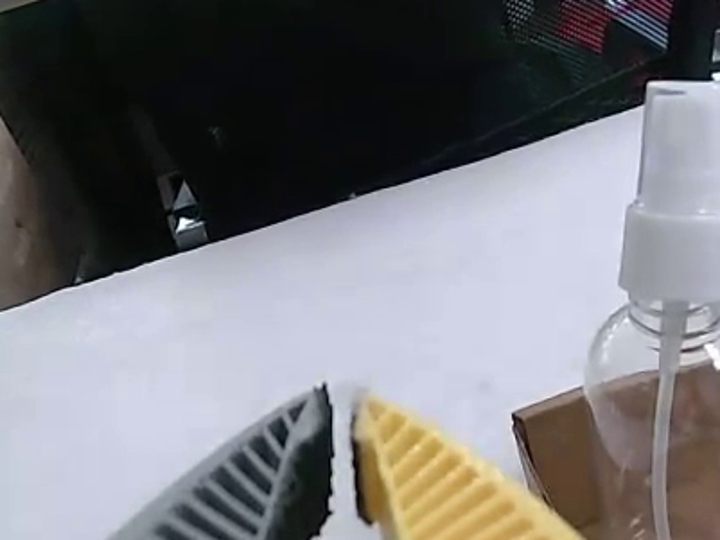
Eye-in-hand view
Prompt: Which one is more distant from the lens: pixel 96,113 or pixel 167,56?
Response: pixel 96,113

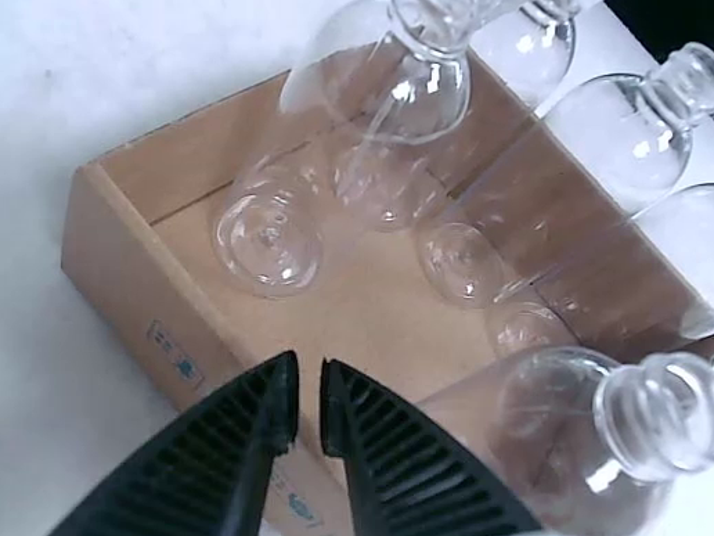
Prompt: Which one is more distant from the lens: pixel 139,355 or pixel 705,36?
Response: pixel 705,36

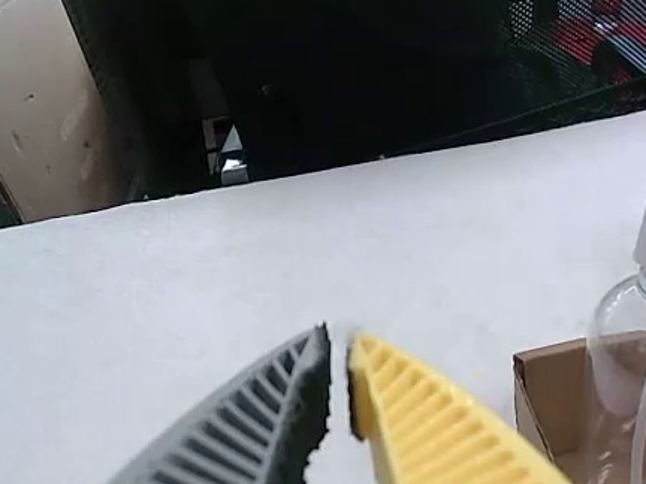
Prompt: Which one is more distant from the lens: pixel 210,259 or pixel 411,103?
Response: pixel 411,103

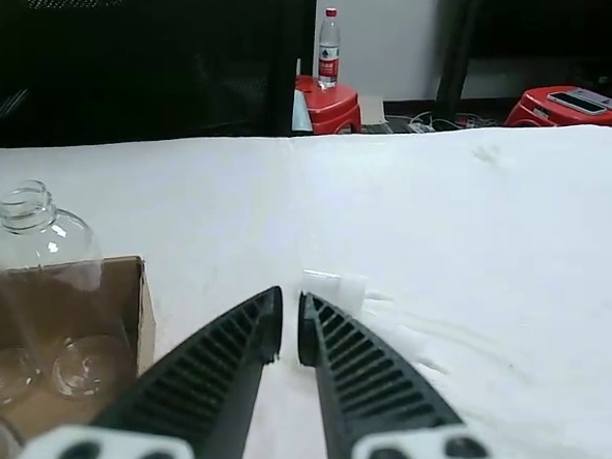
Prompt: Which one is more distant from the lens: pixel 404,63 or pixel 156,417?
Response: pixel 404,63

